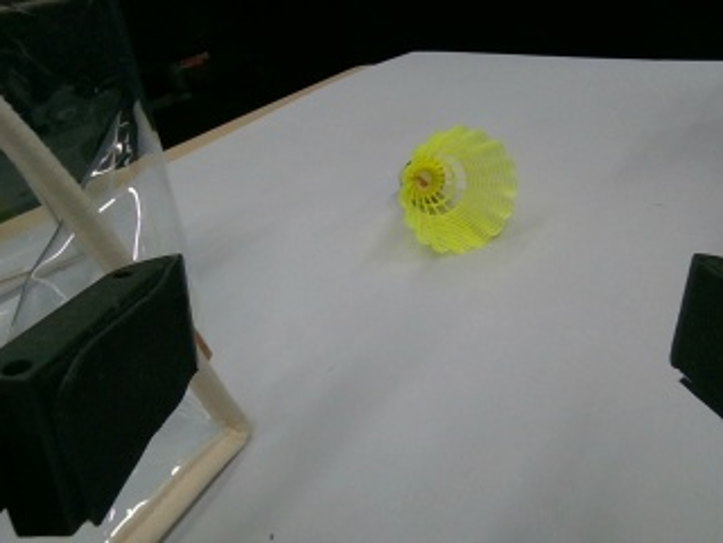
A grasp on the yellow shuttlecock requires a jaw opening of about 0.061 m.
